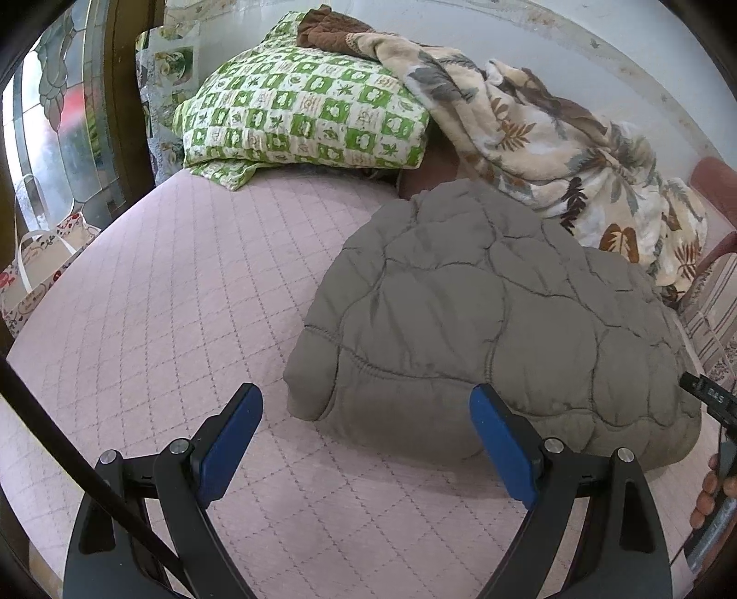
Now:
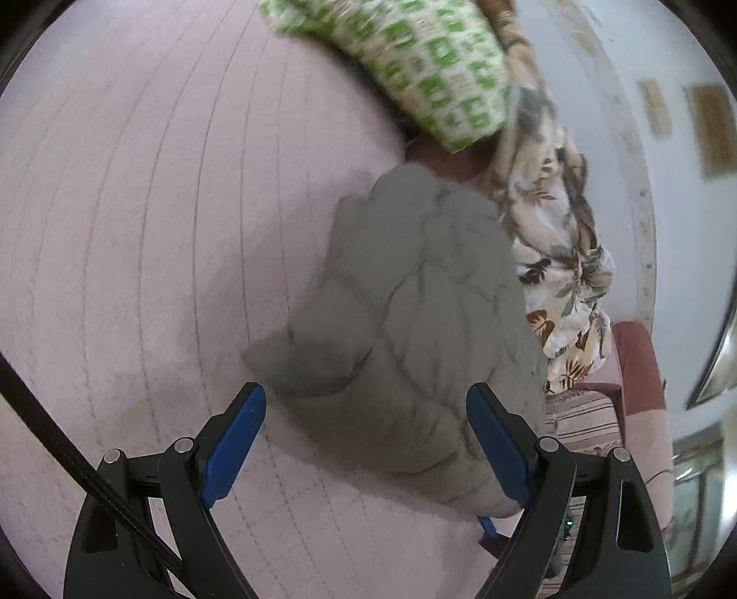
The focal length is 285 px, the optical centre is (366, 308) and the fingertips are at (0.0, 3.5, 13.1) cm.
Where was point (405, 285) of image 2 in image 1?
[359, 305]
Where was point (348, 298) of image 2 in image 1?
[313, 337]
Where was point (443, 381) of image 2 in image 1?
[421, 360]
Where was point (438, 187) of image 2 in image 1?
[412, 205]
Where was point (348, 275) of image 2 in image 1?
[311, 323]
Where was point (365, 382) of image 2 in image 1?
[345, 387]
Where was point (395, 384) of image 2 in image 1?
[368, 379]
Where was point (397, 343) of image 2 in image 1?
[357, 348]
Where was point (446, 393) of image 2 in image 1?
[430, 367]
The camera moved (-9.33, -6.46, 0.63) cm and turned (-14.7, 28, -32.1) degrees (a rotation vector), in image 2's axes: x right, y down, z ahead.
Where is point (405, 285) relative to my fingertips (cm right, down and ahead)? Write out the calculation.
In image 1: (359, 305)
Lens distortion: small
Without the rotation = (359, 305) rotated by (14.7, -28, 32.1) degrees = (236, 179)
Shift in x = 236 − 405 = -169 px
Pixels from centre = 236 − 366 = -130 px
Depth = (focal length × move right − pixels from centre × move ahead) ÷ shift = (285 × (-9.33) − (-130) × 0.63) ÷ (-169) = (-2659.05 − (-81.9)) ÷ (-169) = -2577.15 ÷ (-169) = 15.2 cm
Right of the camera = (x − centre x) × depth ÷ focal length = (405 − 366) × 15.2 ÷ 285 = 2.1 cm
Down from the camera = (y − centre y) × depth ÷ focal length = (285 − 308) × 15.2 ÷ 285 = -1.2 cm
Offset = (right, down, depth) − fingertips = (2.1, -1.2, 15.2) − (0.0, 3.5, 13.1) = (2.1, -4.7, 2.1) cm
Between the fingers? no
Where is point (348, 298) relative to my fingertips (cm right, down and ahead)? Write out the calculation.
In image 1: (313, 337)
Lens distortion: small
Without the rotation = (313, 337) rotated by (14.7, -28, 32.1) degrees = (157, 175)
Shift in x = 157 − 348 = -191 px
Pixels from centre = 157 − 366 = -209 px
Depth = (focal length × move right − pixels from centre × move ahead) ÷ shift = (285 × (-9.33) − (-209) × 0.63) ÷ (-191) = (-2659.05 − (-131.67)) ÷ (-191) = -2527.38 ÷ (-191) = 13.2 cm
Right of the camera = (x − centre x) × depth ÷ focal length = (348 − 366) × 13.2 ÷ 285 = -0.8 cm
Down from the camera = (y − centre y) × depth ÷ focal length = (298 − 308) × 13.2 ÷ 285 = -0.5 cm
Offset = (right, down, depth) − fingertips = (-0.8, -0.5, 13.2) − (0.0, 3.5, 13.1) = (-0.8, -4.0, 0.1) cm
Between the fingers? no
